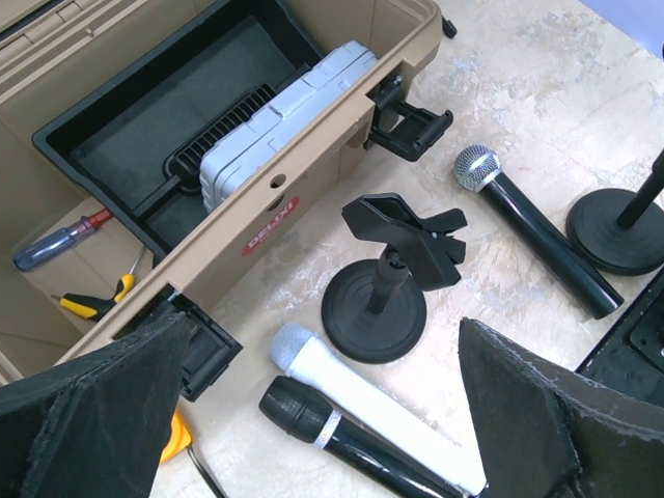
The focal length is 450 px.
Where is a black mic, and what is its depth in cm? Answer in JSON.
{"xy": [479, 175], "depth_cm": 48.9}
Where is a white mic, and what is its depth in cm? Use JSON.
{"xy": [303, 357], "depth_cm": 41.1}
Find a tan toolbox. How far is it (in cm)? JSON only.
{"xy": [6, 70], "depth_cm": 34.9}
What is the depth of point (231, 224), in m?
0.316
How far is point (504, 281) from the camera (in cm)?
49.1
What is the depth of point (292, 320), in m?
0.467
